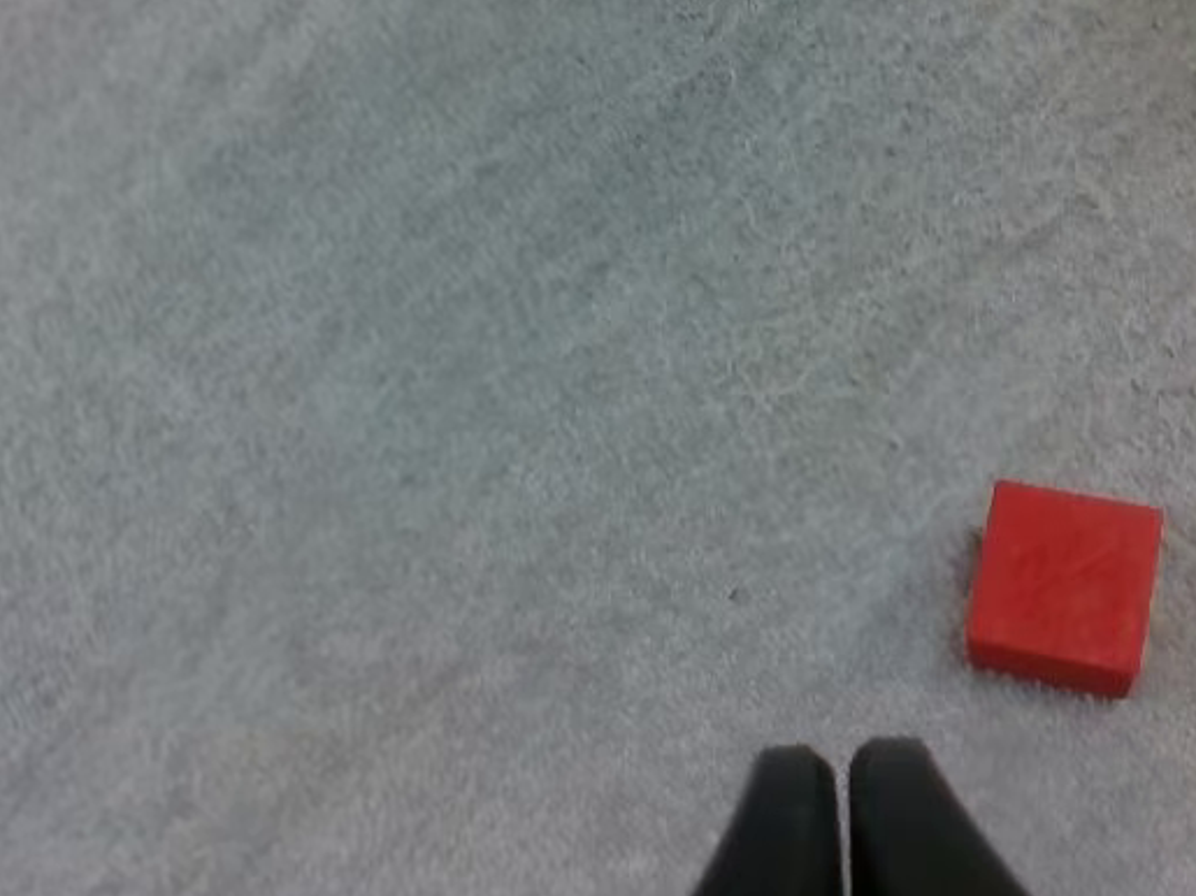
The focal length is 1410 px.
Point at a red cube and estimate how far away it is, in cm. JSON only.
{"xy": [1064, 588], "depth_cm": 32.4}
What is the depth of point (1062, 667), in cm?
32.9
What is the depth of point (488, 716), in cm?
37.5
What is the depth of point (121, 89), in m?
0.457
